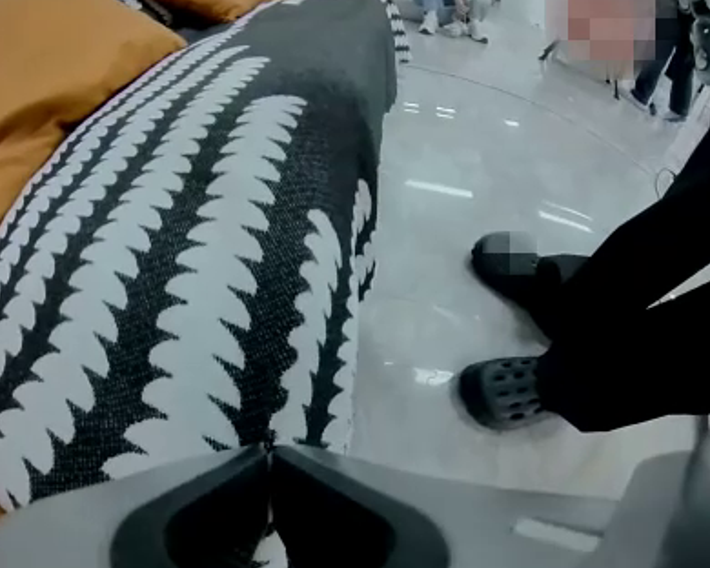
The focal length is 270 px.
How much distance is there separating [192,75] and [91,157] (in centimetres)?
16.2

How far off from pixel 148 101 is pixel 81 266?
0.231 metres

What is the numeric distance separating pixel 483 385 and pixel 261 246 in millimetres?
443

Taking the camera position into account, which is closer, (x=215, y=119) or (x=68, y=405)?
(x=68, y=405)

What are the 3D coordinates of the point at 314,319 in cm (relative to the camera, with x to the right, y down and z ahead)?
(-1.9, 1.7, 13.1)

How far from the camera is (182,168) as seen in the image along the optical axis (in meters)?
0.152

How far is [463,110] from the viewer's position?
1004 millimetres

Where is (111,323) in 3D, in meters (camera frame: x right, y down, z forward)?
(-0.113, 0.017, 0.095)

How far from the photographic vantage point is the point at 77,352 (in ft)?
0.272

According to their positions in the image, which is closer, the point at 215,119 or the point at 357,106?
the point at 215,119

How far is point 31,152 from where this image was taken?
0.153 meters

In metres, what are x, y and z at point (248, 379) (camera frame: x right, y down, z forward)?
(-0.043, 0.040, 0.102)

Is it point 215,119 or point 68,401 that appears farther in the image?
point 215,119

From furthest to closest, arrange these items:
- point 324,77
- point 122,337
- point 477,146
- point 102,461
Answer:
point 477,146, point 324,77, point 122,337, point 102,461

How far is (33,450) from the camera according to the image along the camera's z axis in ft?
0.177

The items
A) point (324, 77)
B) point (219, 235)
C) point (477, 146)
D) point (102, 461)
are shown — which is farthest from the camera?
point (477, 146)

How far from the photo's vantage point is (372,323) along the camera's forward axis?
51.9 centimetres

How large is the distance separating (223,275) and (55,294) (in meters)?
0.106

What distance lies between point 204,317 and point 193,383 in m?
0.030

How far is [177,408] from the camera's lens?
8.7 cm

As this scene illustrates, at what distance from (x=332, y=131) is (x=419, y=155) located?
68.8 centimetres

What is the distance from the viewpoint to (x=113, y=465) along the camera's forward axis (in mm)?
66

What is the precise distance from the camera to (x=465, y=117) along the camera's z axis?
0.970 metres
